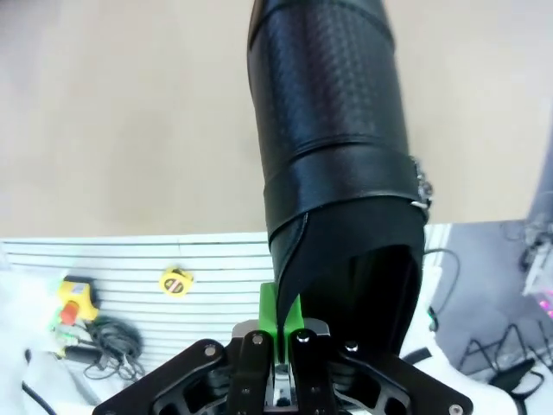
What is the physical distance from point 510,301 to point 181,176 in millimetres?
2462

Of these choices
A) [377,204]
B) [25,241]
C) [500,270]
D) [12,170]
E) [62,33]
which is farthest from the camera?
[500,270]

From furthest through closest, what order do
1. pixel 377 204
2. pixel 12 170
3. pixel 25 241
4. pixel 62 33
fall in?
pixel 25 241 > pixel 12 170 > pixel 62 33 > pixel 377 204

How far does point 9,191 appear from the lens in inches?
13.38

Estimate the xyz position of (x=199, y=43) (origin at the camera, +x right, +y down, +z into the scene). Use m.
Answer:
(-0.078, -0.173, 0.283)

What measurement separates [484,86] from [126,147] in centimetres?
44.2

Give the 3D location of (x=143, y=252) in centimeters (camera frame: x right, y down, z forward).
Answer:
(-25.2, 7.4, 56.2)

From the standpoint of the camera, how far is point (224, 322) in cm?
66.2

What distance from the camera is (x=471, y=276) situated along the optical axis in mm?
1646

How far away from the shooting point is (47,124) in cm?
30.5

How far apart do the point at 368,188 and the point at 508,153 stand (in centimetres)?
40.1

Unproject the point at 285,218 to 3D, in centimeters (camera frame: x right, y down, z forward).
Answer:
(0.3, 0.2, 11.0)

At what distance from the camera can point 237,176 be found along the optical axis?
356 millimetres

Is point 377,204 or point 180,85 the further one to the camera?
point 180,85

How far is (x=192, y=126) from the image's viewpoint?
325 mm

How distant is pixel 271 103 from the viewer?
0.121 metres

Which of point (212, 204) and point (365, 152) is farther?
point (212, 204)

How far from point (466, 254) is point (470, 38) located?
160.7cm

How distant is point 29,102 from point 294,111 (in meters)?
0.373

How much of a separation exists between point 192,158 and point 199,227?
0.295 feet

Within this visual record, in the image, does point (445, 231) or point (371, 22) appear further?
point (445, 231)

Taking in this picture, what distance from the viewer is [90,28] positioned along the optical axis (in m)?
0.259

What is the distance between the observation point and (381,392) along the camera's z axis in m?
0.088
